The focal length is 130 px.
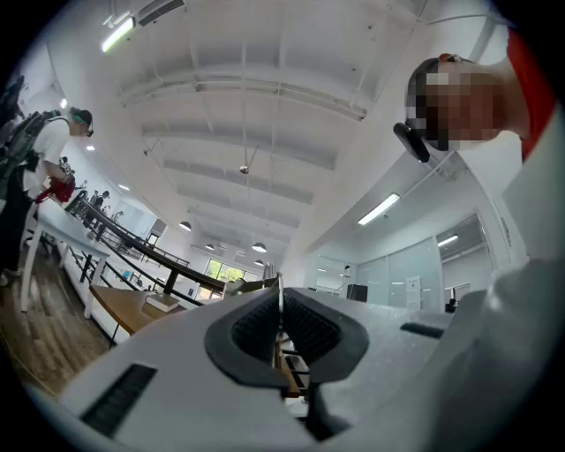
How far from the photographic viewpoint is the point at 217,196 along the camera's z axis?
4.93m

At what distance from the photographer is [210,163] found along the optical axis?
3.66m

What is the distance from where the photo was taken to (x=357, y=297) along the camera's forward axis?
3.733ft

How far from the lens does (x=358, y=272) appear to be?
4046 millimetres

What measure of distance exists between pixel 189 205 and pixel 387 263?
7972mm

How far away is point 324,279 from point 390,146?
4028 mm

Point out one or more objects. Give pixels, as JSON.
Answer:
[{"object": "backpack", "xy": [32, 165]}, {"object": "plate", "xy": [279, 287]}]

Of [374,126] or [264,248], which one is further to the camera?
[264,248]

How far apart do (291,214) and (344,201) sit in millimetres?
3091

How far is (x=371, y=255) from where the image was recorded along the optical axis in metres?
3.61

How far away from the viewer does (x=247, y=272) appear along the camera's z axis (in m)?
6.60

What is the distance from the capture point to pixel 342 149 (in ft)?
8.17

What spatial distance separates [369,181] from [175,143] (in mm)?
4854

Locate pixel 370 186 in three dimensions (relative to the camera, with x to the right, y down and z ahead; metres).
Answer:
(1.032, -0.448, 1.369)

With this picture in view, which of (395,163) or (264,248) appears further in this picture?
(264,248)

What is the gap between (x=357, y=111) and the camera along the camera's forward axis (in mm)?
1606

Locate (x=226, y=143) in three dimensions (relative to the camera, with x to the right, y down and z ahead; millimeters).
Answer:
(-1295, -1888, 2676)

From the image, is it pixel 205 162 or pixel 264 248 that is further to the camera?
pixel 264 248
